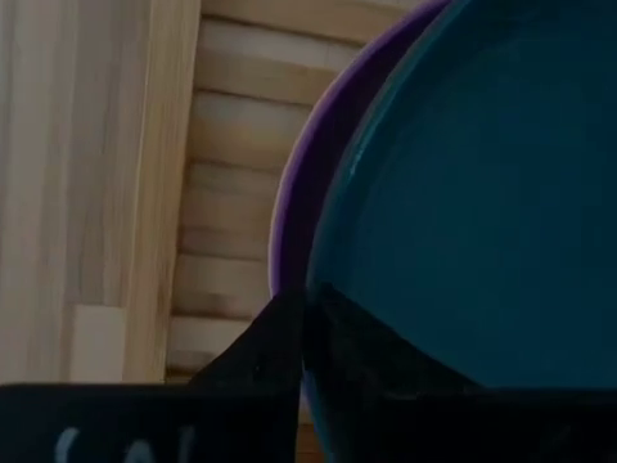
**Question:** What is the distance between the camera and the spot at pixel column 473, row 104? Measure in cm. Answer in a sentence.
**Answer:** The camera sees the spot at pixel column 473, row 104 at a depth of 12.0 centimetres.

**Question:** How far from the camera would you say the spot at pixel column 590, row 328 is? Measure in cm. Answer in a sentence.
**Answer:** From the lens, the spot at pixel column 590, row 328 is about 15.3 centimetres away.

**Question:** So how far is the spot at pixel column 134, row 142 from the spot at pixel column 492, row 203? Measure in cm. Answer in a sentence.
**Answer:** From the spot at pixel column 134, row 142 to the spot at pixel column 492, row 203 it is 13.2 centimetres.

